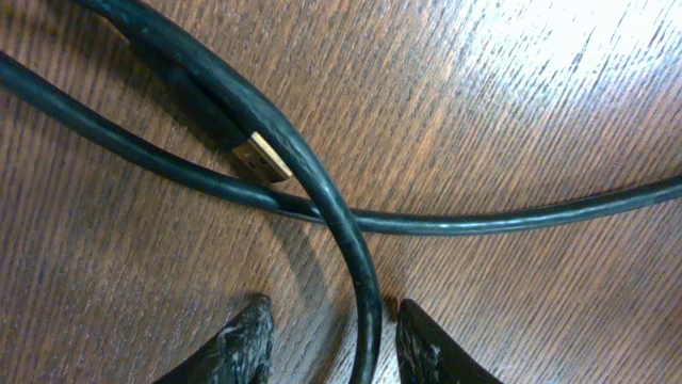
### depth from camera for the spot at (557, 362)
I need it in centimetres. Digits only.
10.8

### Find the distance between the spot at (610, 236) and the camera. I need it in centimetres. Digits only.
9.7

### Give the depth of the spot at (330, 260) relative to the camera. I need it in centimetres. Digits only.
9.5

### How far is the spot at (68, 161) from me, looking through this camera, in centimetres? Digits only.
8.5

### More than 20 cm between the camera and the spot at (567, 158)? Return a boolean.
false

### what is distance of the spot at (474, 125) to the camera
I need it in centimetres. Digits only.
8.7

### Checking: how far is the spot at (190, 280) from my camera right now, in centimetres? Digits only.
9.5

